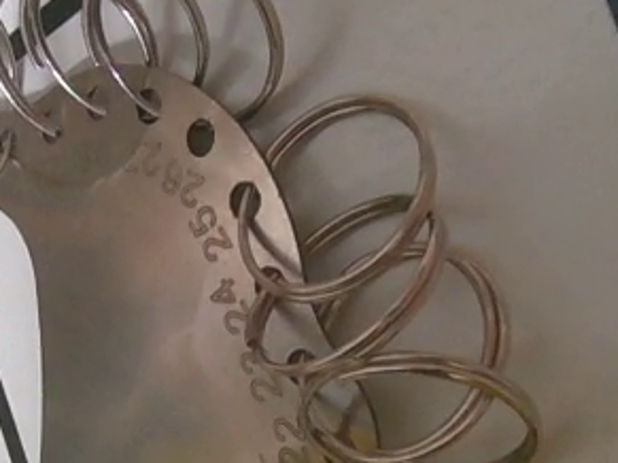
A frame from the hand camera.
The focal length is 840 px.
What is the direct line distance between the spot at [430, 183] and the spot at [408, 393]? In cm, please.

2.2 cm.

What is the direct line distance between the spot at [219, 96] and the spot at [279, 43]? In cm, please.

1.0 cm.

What is the direct line distance between the spot at [427, 52] and the spot at [493, 281]? In cm, please.

2.4 cm.

In this photo, does the spot at [219, 96] lie less than 7 cm from the point the shot was taken from?
A. No
B. Yes

A.

Tell me the distance from the viewpoint to the spot at [585, 20].
A. 8.1 cm
B. 1.1 cm
C. 4.2 cm
D. 2.2 cm

A.

the camera and the spot at [493, 281] less than 5 cm apart?
A. No
B. Yes

A.

